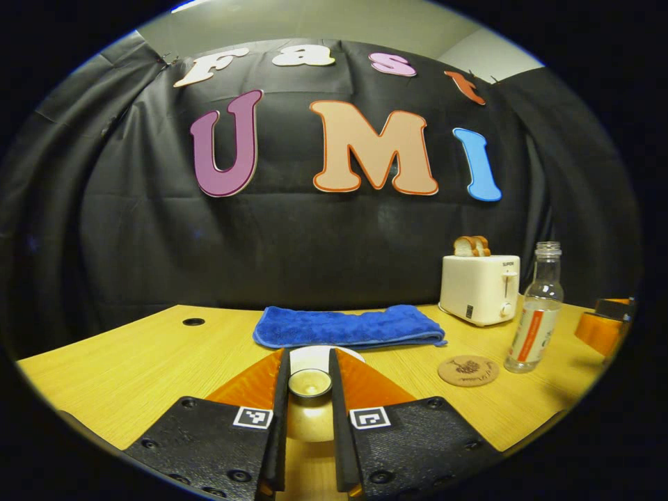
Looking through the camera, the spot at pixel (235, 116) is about 40 cm away.
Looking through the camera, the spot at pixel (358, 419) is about 6 cm away.
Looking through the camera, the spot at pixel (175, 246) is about 51 cm away.
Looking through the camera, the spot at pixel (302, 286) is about 55 cm away.
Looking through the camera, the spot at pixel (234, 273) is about 54 cm away.
